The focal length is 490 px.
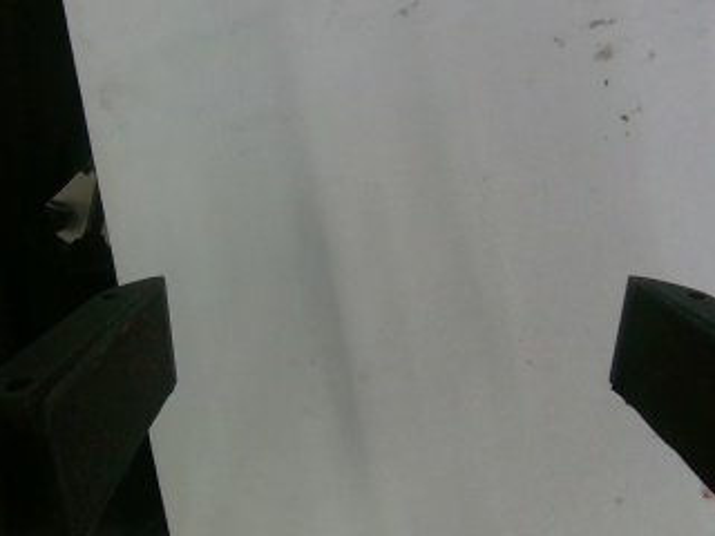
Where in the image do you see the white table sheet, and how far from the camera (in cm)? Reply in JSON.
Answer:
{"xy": [412, 168], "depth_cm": 17.2}

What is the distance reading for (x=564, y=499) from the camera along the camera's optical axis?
0.574 feet

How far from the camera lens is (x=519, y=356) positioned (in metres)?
0.173

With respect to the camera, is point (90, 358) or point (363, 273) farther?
point (363, 273)

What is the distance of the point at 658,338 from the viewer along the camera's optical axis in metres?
0.084

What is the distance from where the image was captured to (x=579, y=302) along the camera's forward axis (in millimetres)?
171

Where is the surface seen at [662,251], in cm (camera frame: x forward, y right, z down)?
(16.8, 10.5, -0.6)

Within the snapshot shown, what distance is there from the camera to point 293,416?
0.589ft

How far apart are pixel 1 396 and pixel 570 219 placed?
165 mm

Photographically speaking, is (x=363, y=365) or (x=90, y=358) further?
(x=363, y=365)

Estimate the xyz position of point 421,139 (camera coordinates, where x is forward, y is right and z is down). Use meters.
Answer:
(0.171, 0.022, -0.045)

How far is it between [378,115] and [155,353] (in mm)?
117

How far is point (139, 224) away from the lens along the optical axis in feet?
0.587

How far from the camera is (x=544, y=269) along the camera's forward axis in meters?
0.171

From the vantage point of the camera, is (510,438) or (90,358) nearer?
(90,358)

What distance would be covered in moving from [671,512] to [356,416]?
4.57 inches

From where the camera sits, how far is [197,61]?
17.4 cm

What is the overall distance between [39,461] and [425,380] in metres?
0.134
